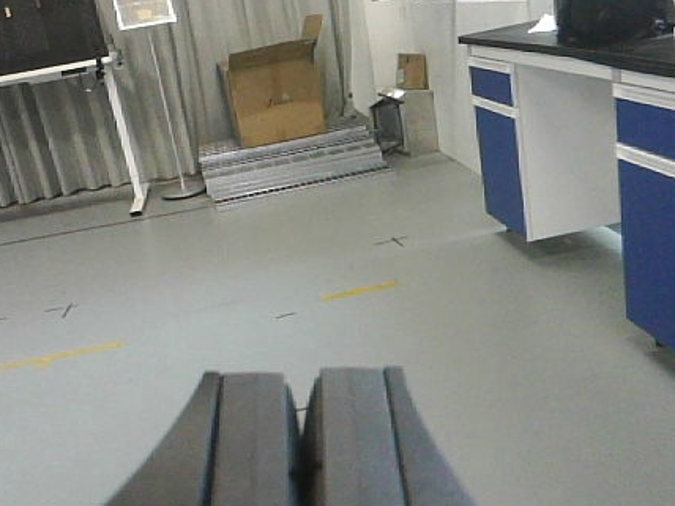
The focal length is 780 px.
Verify: the spot at pixel column 481, row 295 has smaller depth from the camera than the spot at pixel column 647, row 344.
No.

Camera distance of the spot at pixel column 571, row 186?
2.58 m.

distance camera the spot at pixel column 335, row 473
0.09 m.

What's the 3D distance the spot at pixel column 48, row 491 to the spot at pixel column 481, row 295?
1.39 m.

Compared with the spot at pixel column 601, row 457, is the spot at pixel column 70, row 423 closer to the camera?
No.

Tell me how far into the scene the spot at pixel column 48, row 491 sits, measured from the camera.
1.81 m.

